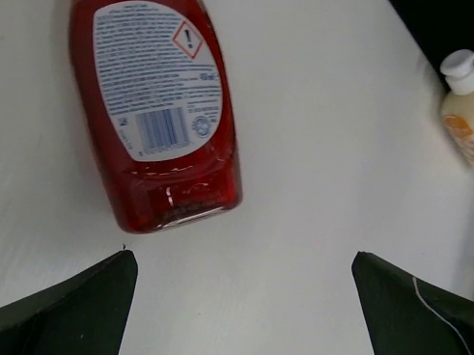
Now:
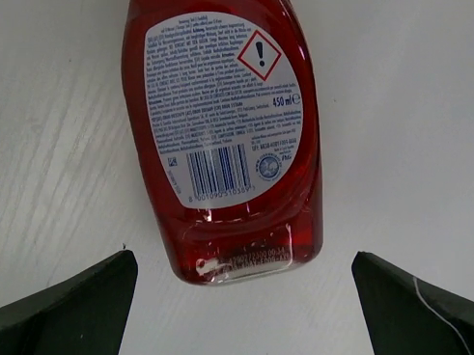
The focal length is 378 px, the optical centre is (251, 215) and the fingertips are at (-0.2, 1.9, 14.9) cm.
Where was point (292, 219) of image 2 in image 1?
[221, 170]
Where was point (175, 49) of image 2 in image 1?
[121, 28]
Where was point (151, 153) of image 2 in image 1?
[100, 117]
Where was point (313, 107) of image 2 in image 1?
[226, 87]
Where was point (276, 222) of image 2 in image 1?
[210, 172]
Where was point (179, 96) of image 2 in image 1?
[126, 66]
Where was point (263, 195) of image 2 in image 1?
[199, 149]
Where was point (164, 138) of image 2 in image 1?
[115, 101]
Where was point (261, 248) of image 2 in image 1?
[199, 194]
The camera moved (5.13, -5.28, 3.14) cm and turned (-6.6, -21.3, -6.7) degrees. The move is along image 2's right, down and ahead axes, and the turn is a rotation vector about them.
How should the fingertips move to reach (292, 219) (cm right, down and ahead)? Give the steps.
In image 1: (221, 170)
Lens distortion: small
Corrected for the turn = (221, 170) rotated by (6.6, 21.3, 6.7) degrees = (374, 127)
Shift in y = 127 - 219 = -92 px
Pixels from centre = 127 - 215 = -88 px
Depth = (focal length * move down - pixels from centre * move ahead) / shift = (378 * (-5.28) - (-88) * 3.14) / (-92) = (-1995.84 - (-276.32)) / (-92) = -1719.52 / (-92) = 18.7 cm
Right of the camera = (x - centre x) * depth / focal length = (292 - 251) * 18.7 / 378 = 2.0 cm
Down from the camera = (y - centre y) * depth / focal length = (219 - 215) * 18.7 / 378 = 0.2 cm
Offset = (right, down, depth) - fingertips = (2.0, 0.2, 18.7) - (-0.2, 1.9, 14.9) = (2.2, -1.7, 3.8) cm
Between the fingers? no
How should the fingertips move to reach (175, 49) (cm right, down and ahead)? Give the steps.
In image 1: (121, 28)
Lens distortion: small
Corrected for the turn = (121, 28) rotated by (6.6, 21.3, 6.7) degrees = (288, -26)
Shift in x = 288 - 175 = 113 px
Pixels from centre = 288 - 251 = 37 px
Depth = (focal length * move right - pixels from centre * move ahead) / shift = (378 * 5.13 - 37 * 3.14) / 113 = (1939.14 - 116.18) / 113 = 1822.96 / 113 = 16.1 cm
Right of the camera = (x - centre x) * depth / focal length = (175 - 251) * 16.1 / 378 = -3.2 cm
Down from the camera = (y - centre y) * depth / focal length = (49 - 215) * 16.1 / 378 = -7.1 cm
Offset = (right, down, depth) - fingertips = (-3.2, -7.1, 16.1) - (-0.2, 1.9, 14.9) = (-3.0, -9.0, 1.2) cm
Between the fingers? no
